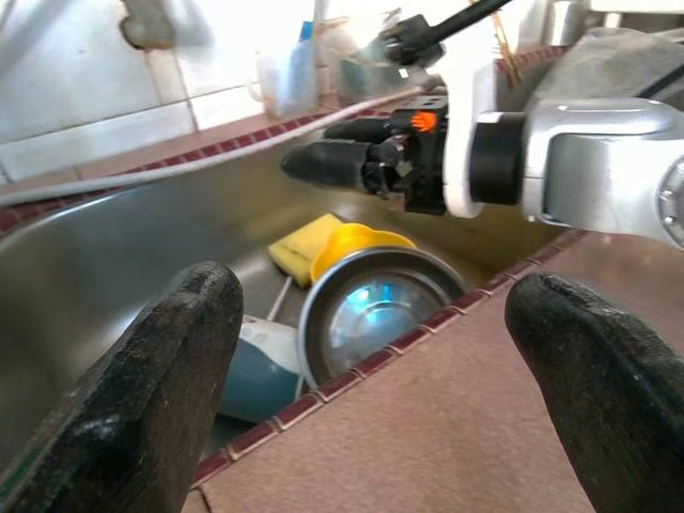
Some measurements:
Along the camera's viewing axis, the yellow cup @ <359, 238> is 452mm out.
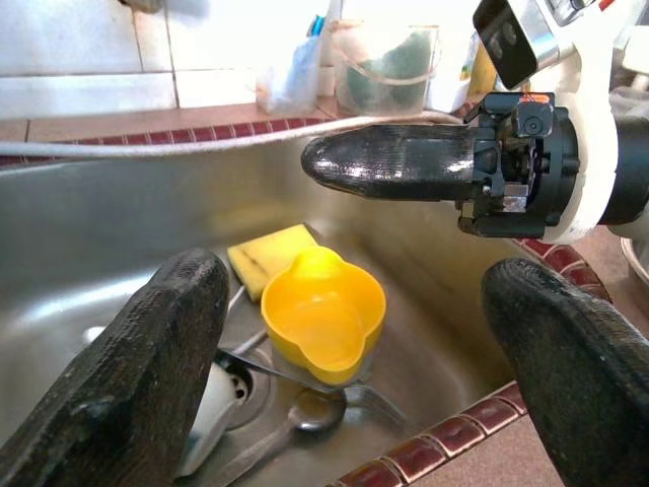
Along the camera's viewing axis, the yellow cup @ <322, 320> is 359mm out.
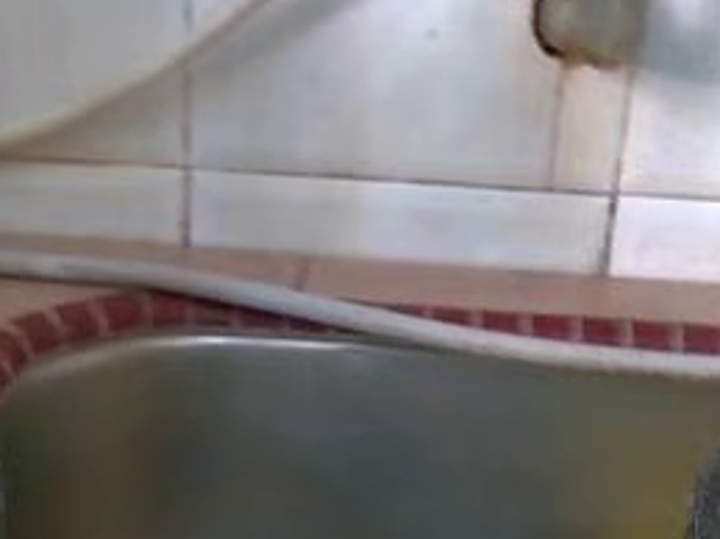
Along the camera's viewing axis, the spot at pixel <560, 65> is 488mm out.
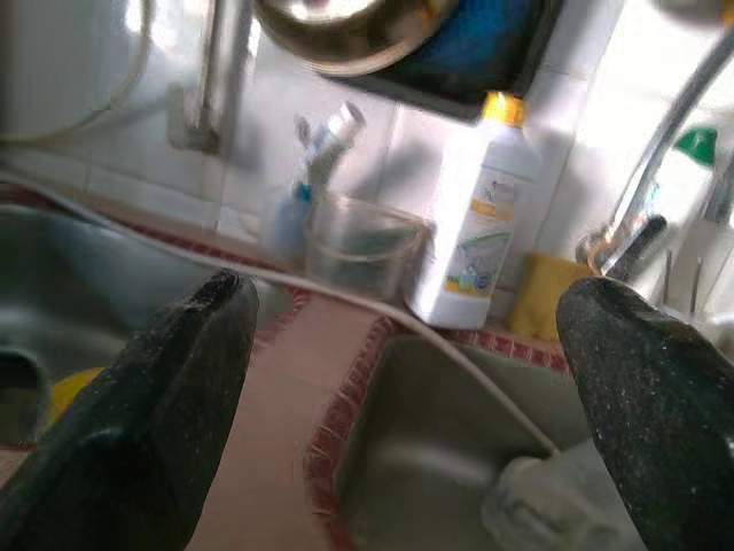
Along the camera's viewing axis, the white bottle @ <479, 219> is 428mm out.
